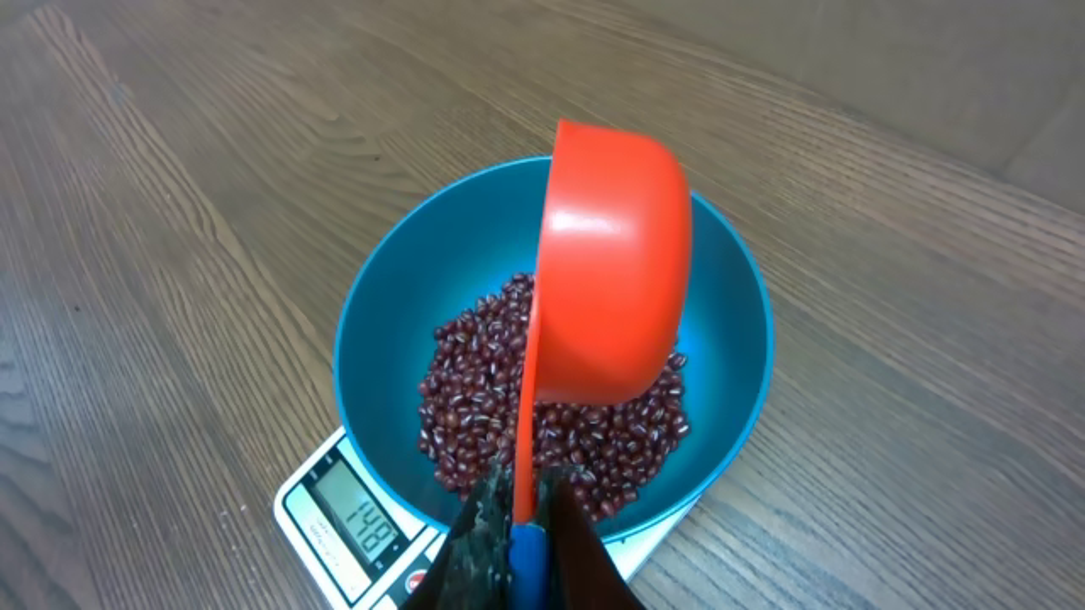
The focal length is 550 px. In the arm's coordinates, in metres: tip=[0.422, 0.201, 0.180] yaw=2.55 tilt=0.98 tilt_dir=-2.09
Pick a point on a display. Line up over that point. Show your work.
Display: pixel (360, 515)
Where the gripper would land: (579, 585)
Error right in the image ≈ -0.106 m
Error up in the image ≈ 0.030 m
Image right, in the arm's axes = (cos(yaw), sin(yaw)) = (cos(2.55), sin(2.55)) = (-0.830, 0.558)
Image up, in the arm's axes = (-sin(yaw), cos(yaw)) = (-0.558, -0.830)
Move = error right * image right + error up * image up = -0.106 * (-0.830, 0.558) + 0.030 * (-0.558, -0.830) = (0.071, -0.084) m
Target = tip + move = (0.422, 0.201) + (0.071, -0.084) = (0.493, 0.117) m
Distance to move = sqrt(0.071^2 + (-0.084)^2) = 0.110 m
Lined up before moving (within 0.02 m)? 0.110 >= 0.02, so no
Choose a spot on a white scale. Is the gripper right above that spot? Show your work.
White scale: pixel (367, 548)
Where the gripper would land: (579, 585)
Error right in the image ≈ -0.100 m
Error up in the image ≈ 0.016 m
Image right, in the arm's axes = (cos(yaw), sin(yaw)) = (cos(2.55), sin(2.55)) = (-0.830, 0.558)
Image up, in the arm's axes = (-sin(yaw), cos(yaw)) = (-0.558, -0.830)
Move = error right * image right + error up * image up = -0.100 * (-0.830, 0.558) + 0.016 * (-0.558, -0.830) = (0.074, -0.069) m
Target = tip + move = (0.422, 0.201) + (0.074, -0.069) = (0.496, 0.132) m
Distance to move = sqrt(0.074^2 + (-0.069)^2) = 0.101 m
Lined up (within 0.02 m)? 0.101 >= 0.02, so no
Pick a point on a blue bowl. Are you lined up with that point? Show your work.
Blue bowl: pixel (461, 243)
Where the gripper would land: (579, 585)
Error right in the image ≈ -0.049 m
Error up in the image ≈ 0.145 m
Image right, in the arm's axes = (cos(yaw), sin(yaw)) = (cos(2.55), sin(2.55)) = (-0.830, 0.558)
Image up, in the arm's axes = (-sin(yaw), cos(yaw)) = (-0.558, -0.830)
Move = error right * image right + error up * image up = -0.049 * (-0.830, 0.558) + 0.145 * (-0.558, -0.830) = (-0.040, -0.148) m
Target = tip + move = (0.422, 0.201) + (-0.040, -0.148) = (0.382, 0.053) m
Distance to move = sqrt((-0.040)^2 + (-0.148)^2) = 0.153 m
Lined up (within 0.02 m)? 0.153 >= 0.02, so no
